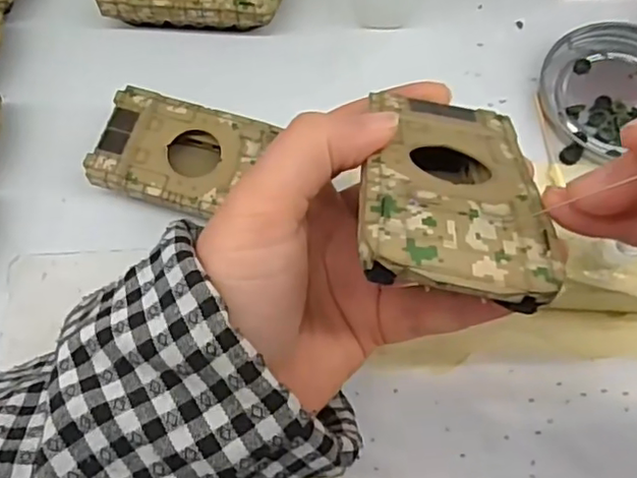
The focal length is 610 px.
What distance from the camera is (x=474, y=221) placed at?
0.164 m

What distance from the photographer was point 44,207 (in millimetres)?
283

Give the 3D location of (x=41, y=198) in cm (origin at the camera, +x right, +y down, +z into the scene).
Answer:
(-13.5, -1.9, 28.4)

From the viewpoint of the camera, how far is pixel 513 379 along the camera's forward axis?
0.269 metres

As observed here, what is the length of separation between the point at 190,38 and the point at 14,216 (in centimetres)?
13.3

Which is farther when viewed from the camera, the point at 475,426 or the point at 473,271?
the point at 475,426

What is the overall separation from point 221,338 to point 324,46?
0.220 metres

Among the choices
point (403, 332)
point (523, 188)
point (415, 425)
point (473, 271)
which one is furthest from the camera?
point (415, 425)

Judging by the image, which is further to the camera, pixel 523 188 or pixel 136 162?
pixel 136 162

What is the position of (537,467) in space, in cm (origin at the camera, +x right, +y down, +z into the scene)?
(8.6, 9.0, 25.8)

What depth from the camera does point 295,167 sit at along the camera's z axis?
169 millimetres

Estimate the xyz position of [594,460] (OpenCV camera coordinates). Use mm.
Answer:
(108, 87, 260)

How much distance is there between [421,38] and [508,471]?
214 millimetres

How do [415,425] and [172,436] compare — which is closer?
[172,436]

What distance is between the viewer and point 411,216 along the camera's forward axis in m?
0.161

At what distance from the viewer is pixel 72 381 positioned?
0.160 meters

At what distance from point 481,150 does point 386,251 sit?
6.9 centimetres

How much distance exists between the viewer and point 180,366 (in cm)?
15.6

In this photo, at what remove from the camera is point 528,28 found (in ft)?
1.079

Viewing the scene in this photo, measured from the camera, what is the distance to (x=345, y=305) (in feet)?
0.699

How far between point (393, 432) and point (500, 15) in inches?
8.78

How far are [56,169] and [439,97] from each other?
0.186m

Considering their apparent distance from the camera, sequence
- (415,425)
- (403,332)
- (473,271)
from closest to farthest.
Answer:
1. (473,271)
2. (403,332)
3. (415,425)
